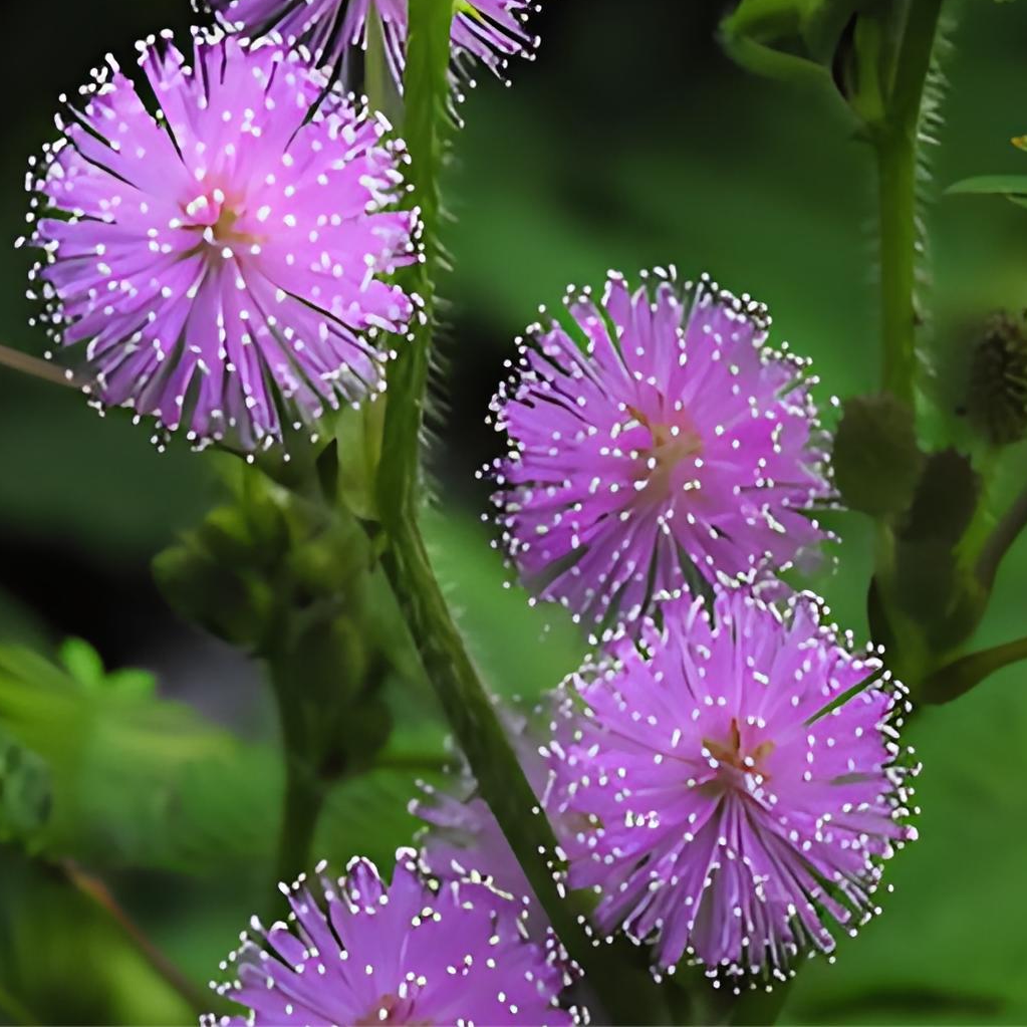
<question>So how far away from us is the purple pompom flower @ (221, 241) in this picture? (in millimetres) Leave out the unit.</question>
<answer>168</answer>
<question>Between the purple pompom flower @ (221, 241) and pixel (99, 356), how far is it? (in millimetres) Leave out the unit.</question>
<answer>9</answer>
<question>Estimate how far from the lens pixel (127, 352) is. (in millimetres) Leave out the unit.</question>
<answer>168</answer>
